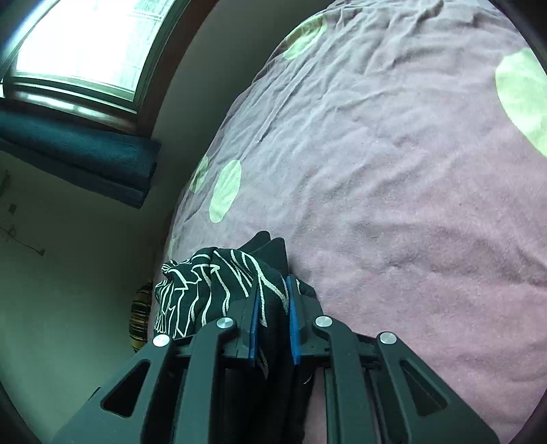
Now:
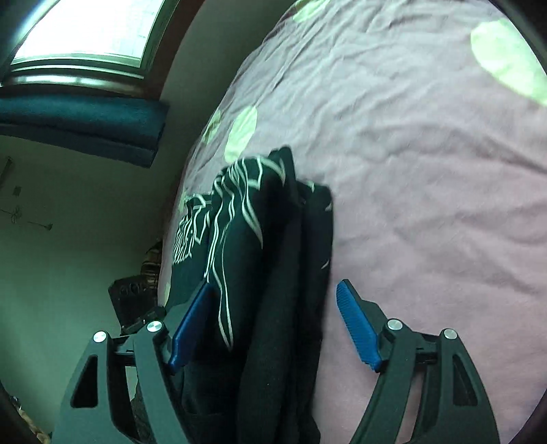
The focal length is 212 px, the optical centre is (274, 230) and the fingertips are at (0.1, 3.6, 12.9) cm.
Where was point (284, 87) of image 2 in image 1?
[270, 141]
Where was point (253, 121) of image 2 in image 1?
[237, 179]
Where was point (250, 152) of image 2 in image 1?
[232, 217]
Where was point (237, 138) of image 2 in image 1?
[221, 196]
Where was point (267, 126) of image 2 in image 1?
[251, 189]
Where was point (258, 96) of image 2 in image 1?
[243, 148]
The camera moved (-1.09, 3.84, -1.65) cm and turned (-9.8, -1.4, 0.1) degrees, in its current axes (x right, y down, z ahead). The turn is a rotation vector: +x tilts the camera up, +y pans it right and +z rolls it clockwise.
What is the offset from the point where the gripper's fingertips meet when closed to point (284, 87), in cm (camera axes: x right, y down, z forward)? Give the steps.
Match in image 1: (270, 141)
Lens distortion: too large to triangulate
Depth ≈ 19.8 cm
Right of the camera ≈ 1.1 cm
Down from the camera ≈ -16.0 cm
Offset = (right, down, depth) - fingertips = (1.1, -16.0, 19.8) - (0.1, 3.6, 12.9) = (1.0, -19.6, 6.9) cm
Is that point where the fingertips would close? no
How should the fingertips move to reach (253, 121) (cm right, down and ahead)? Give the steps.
Match in image 1: (237, 179)
Lens distortion: too large to triangulate
Depth ≈ 24.5 cm
Right of the camera ≈ -2.6 cm
Down from the camera ≈ -13.8 cm
Offset = (right, down, depth) - fingertips = (-2.6, -13.8, 24.5) - (0.1, 3.6, 12.9) = (-2.7, -17.4, 11.6) cm
Is that point where the fingertips would close? no
